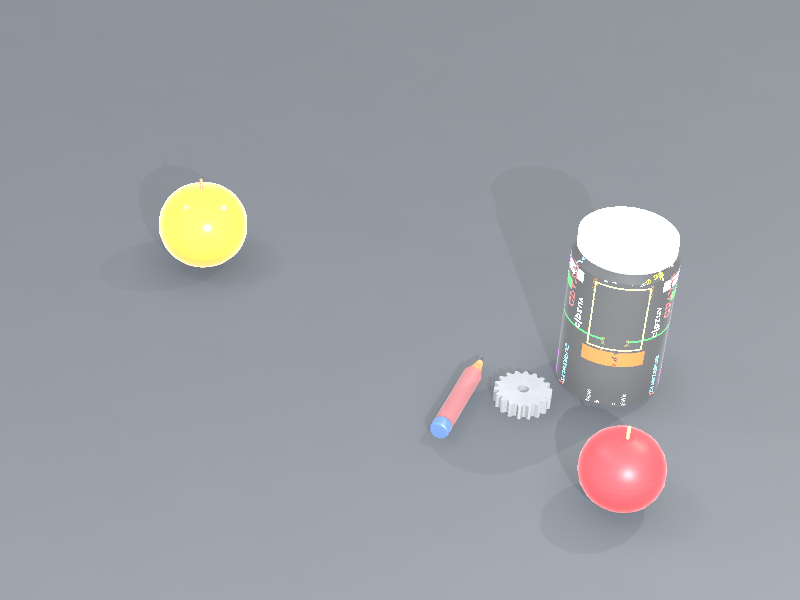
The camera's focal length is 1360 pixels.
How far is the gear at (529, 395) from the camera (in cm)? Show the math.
Physical size ≈ 4.3 cm
Endpoints: (494, 392), (550, 397)
Size in pixels = √((550 - 494)² + (397 - 392)²) = 56 px
Depth = focal length · physical size / size in pixels = 1360 · 4.3 / 56 = 104.4 cm
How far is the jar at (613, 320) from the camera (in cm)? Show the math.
Physical size ≈ 15.3 cm
Endpoints: (599, 405), (634, 208)
Size in pixels = √((634 - 599)² + (405 - 208)²) = 200 px
Depth = focal length · physical size / size in pixels = 1360 · 15.3 / 200 = 104.0 cm
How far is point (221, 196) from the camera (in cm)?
116.4
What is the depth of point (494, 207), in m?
1.30
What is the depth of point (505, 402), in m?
1.04
